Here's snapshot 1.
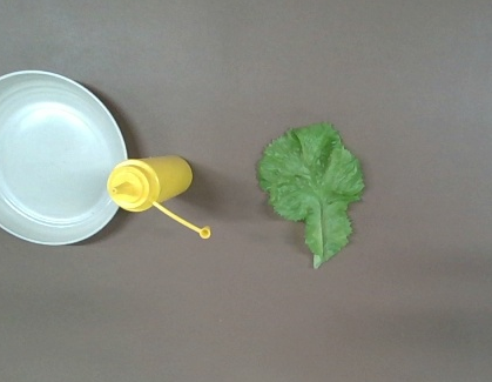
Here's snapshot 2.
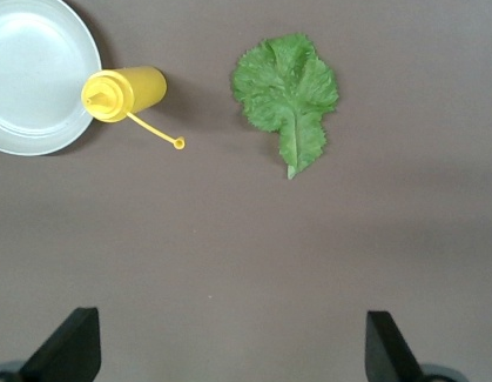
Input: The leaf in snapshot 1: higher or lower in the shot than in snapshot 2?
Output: Lower.
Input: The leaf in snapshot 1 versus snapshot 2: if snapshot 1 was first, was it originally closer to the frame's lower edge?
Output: Yes.
